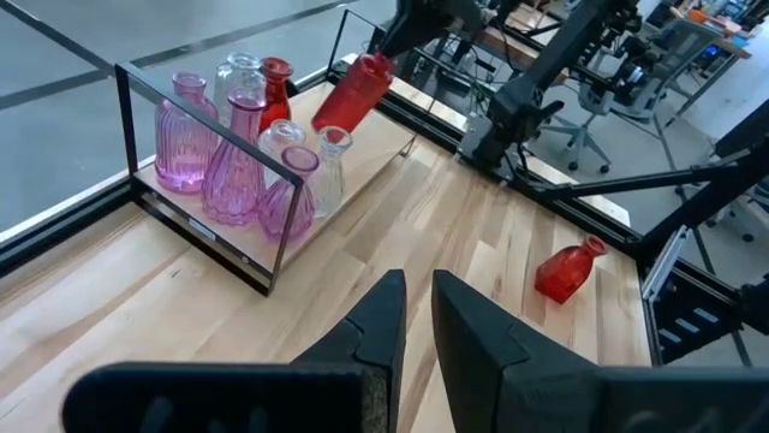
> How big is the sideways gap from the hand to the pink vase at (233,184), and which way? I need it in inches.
left 7
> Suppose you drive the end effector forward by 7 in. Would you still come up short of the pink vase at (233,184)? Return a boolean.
true
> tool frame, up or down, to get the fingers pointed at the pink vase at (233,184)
down
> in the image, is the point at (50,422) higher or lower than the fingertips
lower
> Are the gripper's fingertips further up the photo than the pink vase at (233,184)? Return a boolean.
false
